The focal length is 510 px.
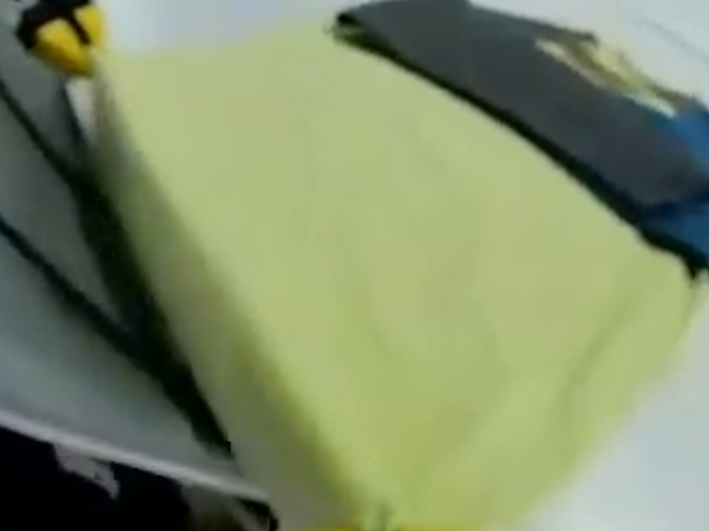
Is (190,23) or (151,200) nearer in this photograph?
(151,200)

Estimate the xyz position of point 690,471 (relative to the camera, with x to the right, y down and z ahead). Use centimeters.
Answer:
(12.8, 7.7, 15.3)

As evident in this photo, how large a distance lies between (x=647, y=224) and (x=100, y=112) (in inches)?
11.53

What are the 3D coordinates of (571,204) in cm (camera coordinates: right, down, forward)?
(10.4, -3.0, 22.9)

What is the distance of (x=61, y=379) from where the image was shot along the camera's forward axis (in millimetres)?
142

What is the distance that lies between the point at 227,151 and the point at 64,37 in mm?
154

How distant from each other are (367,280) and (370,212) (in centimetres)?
4.1

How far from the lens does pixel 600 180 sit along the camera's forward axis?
24.2 cm

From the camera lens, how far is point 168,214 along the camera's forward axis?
0.185 m

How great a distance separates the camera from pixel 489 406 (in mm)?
160

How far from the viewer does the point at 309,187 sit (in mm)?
226

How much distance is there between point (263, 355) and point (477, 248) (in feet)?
0.346

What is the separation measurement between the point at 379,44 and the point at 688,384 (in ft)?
0.975

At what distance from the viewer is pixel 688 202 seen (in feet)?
0.769

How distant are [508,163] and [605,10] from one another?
39.9 centimetres

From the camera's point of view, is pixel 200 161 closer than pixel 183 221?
No

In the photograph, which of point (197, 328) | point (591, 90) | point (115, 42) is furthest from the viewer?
point (115, 42)

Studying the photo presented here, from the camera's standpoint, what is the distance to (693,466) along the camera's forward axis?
153 millimetres

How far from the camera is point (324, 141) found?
0.255m

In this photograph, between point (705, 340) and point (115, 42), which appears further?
point (115, 42)

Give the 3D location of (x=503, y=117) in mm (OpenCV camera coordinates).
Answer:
(87, -88, 282)

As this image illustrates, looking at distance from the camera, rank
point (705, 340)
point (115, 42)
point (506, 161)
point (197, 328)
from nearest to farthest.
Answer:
point (197, 328) → point (705, 340) → point (506, 161) → point (115, 42)

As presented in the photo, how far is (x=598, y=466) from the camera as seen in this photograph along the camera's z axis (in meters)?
0.158
